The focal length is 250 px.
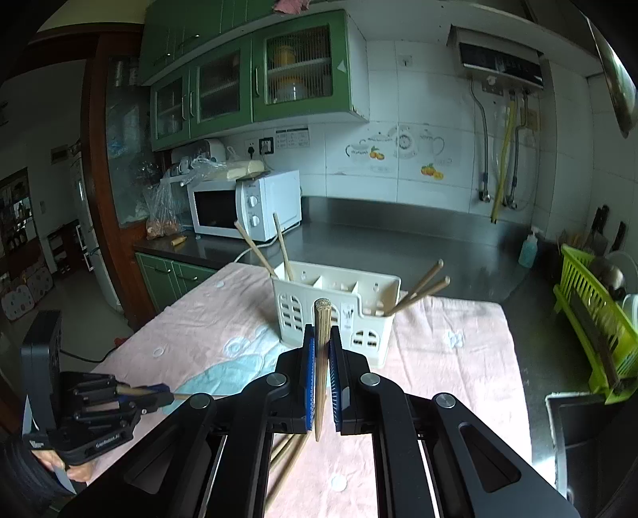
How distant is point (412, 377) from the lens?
356 mm

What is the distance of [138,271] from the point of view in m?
1.133

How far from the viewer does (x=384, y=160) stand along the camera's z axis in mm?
960

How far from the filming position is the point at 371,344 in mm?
366

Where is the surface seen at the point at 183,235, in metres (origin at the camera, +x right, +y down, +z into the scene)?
(-0.659, -0.175, 1.064)

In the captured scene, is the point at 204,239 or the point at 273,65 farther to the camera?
the point at 204,239

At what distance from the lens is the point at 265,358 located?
412 millimetres

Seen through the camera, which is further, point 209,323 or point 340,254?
point 340,254

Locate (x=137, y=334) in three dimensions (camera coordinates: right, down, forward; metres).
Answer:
(-0.418, 0.147, 0.443)

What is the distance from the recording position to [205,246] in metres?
0.952

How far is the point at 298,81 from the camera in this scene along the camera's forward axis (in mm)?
751

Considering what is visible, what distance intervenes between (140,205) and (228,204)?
0.756 m

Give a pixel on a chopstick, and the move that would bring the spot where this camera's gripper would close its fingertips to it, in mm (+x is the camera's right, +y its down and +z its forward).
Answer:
(321, 359), offset (1, 6, -16)

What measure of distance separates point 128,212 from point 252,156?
2.678 feet

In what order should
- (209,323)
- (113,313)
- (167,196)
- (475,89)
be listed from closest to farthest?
(209,323)
(475,89)
(167,196)
(113,313)

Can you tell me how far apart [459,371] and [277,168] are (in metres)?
1.154

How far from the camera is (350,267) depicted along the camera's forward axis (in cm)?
75.0

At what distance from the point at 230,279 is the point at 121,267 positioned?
2.992ft
